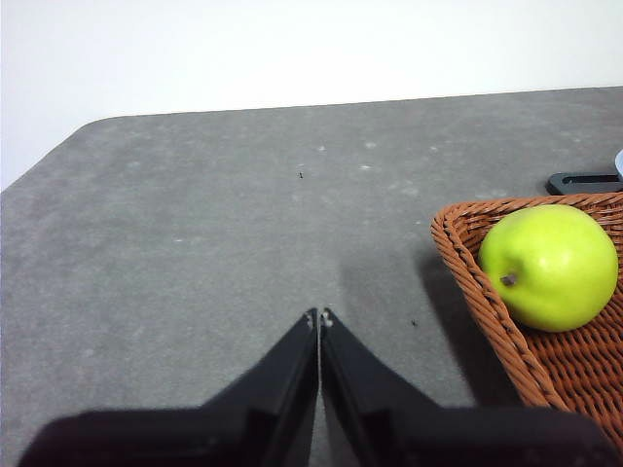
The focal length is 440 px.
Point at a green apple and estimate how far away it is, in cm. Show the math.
Position in the image: (552, 266)
Edges: (515, 211), (591, 319)
Apparent span = sqrt((591 - 515)**2 + (319 - 211)**2) = 132 px
Real span ~ 7.2 cm
Distance from the camera = focal length * real span / apparent span = 440 * 7.2 / 132 = 24.0 cm
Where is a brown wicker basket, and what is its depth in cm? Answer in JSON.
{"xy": [467, 264], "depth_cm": 24.7}
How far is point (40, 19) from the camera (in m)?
0.64
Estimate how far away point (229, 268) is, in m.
0.36
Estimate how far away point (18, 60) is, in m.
0.67
